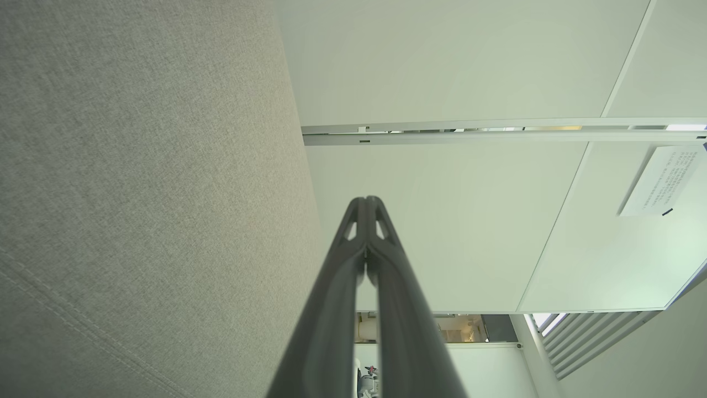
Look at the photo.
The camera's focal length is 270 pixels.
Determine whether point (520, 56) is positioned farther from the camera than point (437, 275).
no
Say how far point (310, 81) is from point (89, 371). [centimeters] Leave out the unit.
77.7
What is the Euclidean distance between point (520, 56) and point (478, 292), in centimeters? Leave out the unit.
107.5
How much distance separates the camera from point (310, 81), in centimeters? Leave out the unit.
80.1
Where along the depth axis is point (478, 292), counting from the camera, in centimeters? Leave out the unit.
132.4
